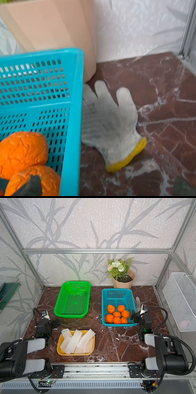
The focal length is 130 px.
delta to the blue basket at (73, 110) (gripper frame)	Left by 3.6 centimeters; up by 2.2 centimeters; forward by 6.0 centimeters.
